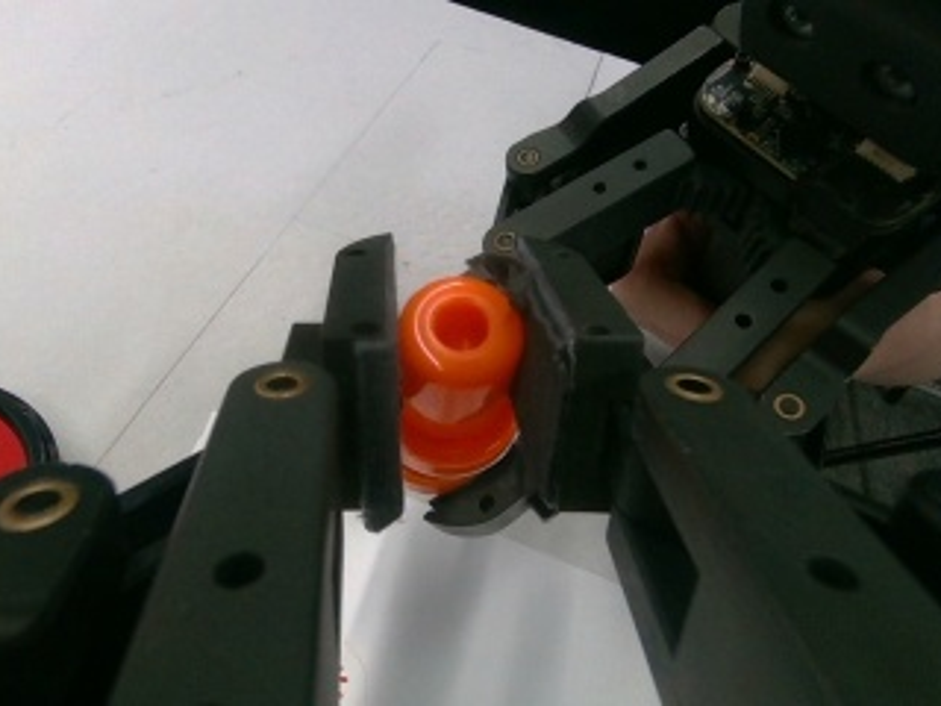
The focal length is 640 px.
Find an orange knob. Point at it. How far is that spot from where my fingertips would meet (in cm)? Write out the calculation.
Where the fingertips would meet: at (437, 325), depth ≈ 10.8 cm
Orange knob: at (463, 339), depth ≈ 10.1 cm
Ahead = object depth - fingertip depth = 10.1 - 10.8 = -0.7 cm
Right of the fingertips ≈ 0.4 cm
Down from the fingertips ≈ 0.2 cm
Total distance = √(ahead² + right² + down²) = √((-0.7)² + 0.4² + 0.2²) = 0.8 cm
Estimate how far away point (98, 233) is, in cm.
22.7
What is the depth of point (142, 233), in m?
0.232
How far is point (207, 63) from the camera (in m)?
0.310
